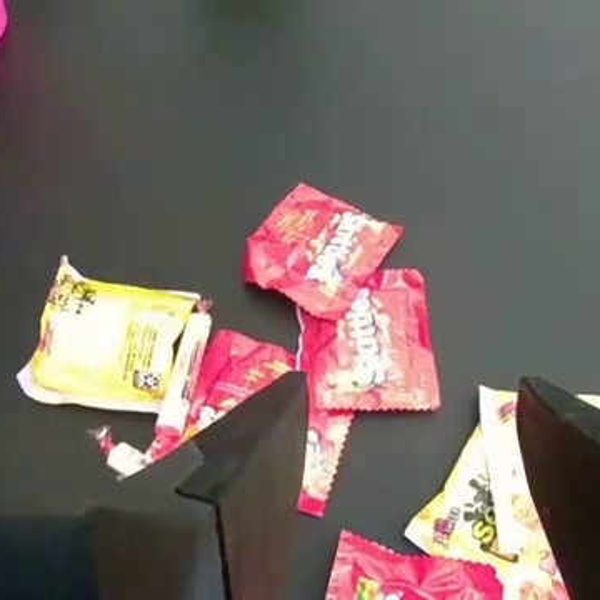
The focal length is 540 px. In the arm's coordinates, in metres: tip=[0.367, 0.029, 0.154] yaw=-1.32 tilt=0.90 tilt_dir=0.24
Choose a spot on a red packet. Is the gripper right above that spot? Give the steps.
Red packet: at (319, 247)
Going straight down, the gripper lands at: (388, 521)
Gap right in the image: about -0.039 m
Gap up in the image: about 0.143 m
Image right, in the arm's axes = (cos(yaw), sin(yaw)) = (cos(-1.32), sin(-1.32)) = (0.248, -0.969)
Image up, in the arm's axes = (-sin(yaw), cos(yaw)) = (0.969, 0.248)
Move = gap right * image right + gap up * image up = -0.039 * (0.248, -0.969) + 0.143 * (0.969, 0.248) = (0.129, 0.073) m
Target = tip + move = (0.367, 0.029) + (0.129, 0.073) = (0.496, 0.102) m
Distance to move = sqrt(0.129^2 + 0.073^2) = 0.148 m
Lined up (within 0.02 m)? 0.148 >= 0.02, so no
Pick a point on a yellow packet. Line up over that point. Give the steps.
Yellow packet: at (110, 324)
Going straight down, the gripper lands at: (388, 521)
Gap right in the image: about -0.137 m
Gap up in the image: about 0.087 m
Image right, in the arm's axes = (cos(yaw), sin(yaw)) = (cos(-1.32), sin(-1.32)) = (0.248, -0.969)
Image up, in the arm's axes = (-sin(yaw), cos(yaw)) = (0.969, 0.248)
Move = gap right * image right + gap up * image up = -0.137 * (0.248, -0.969) + 0.087 * (0.969, 0.248) = (0.050, 0.154) m
Target = tip + move = (0.367, 0.029) + (0.050, 0.154) = (0.417, 0.183) m
Distance to move = sqrt(0.050^2 + 0.154^2) = 0.162 m
Lined up before the move (within 0.02 m)? 0.162 >= 0.02, so no
